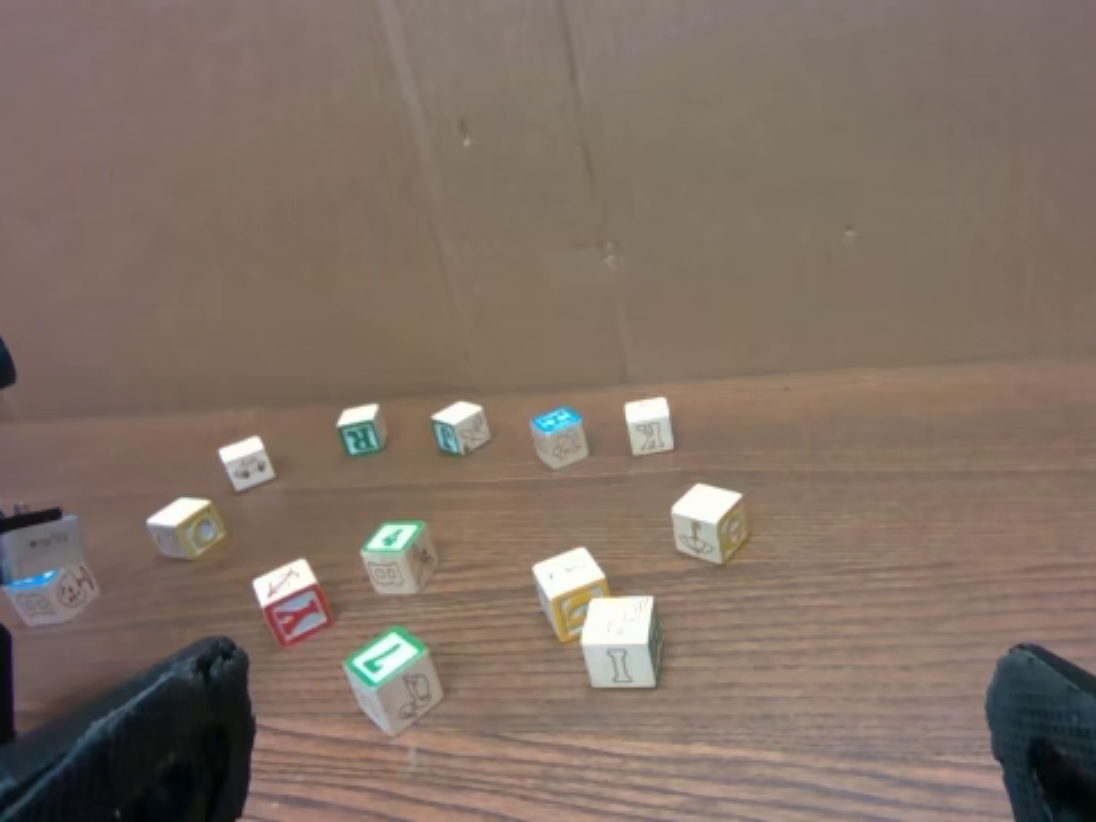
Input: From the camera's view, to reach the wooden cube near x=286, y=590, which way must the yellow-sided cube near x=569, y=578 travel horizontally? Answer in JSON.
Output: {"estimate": "left"}
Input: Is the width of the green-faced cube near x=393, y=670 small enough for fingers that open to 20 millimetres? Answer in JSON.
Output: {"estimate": false}
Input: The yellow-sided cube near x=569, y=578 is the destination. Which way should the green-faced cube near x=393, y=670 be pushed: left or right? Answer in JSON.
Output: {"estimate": "right"}
